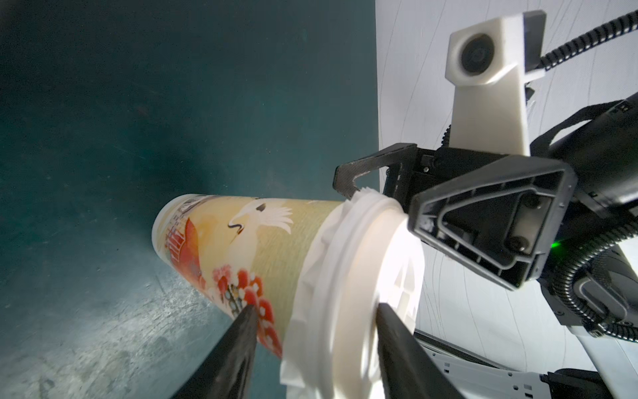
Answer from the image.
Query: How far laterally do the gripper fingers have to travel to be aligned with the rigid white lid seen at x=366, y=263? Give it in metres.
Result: 0.017 m to the right
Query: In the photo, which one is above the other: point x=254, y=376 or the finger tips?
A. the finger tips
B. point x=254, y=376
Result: A
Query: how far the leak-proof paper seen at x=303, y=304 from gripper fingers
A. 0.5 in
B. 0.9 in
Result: B
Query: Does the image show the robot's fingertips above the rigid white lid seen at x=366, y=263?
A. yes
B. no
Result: B
